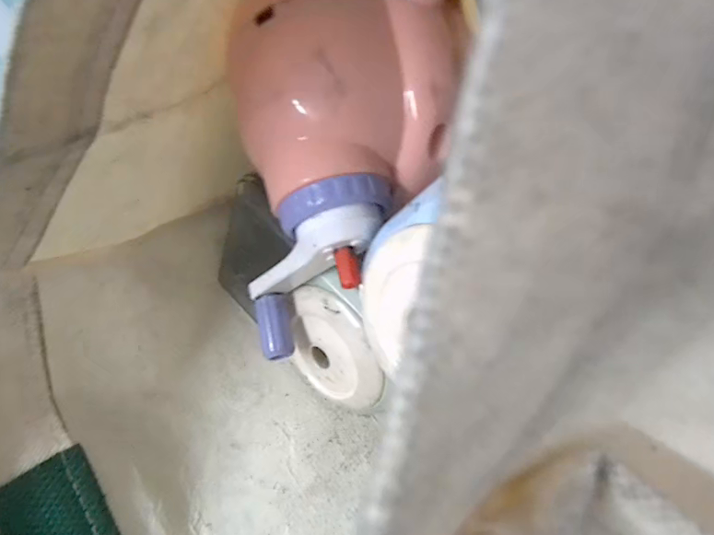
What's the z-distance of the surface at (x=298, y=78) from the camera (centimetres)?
15.5 centimetres
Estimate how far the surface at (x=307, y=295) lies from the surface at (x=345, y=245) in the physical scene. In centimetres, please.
2.5 centimetres
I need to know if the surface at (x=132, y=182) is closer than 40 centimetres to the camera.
yes
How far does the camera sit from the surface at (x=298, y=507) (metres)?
0.194 metres
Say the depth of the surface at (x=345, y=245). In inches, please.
6.5 inches
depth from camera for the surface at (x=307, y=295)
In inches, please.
7.2 inches
